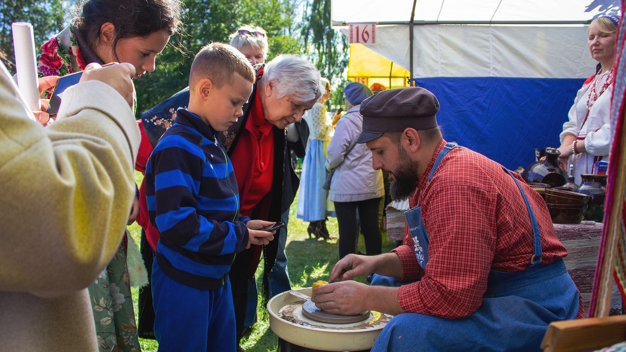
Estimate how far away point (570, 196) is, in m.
2.947
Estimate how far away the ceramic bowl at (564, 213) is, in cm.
292.2
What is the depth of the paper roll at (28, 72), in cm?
150.6
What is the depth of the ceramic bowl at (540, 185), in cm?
340.8
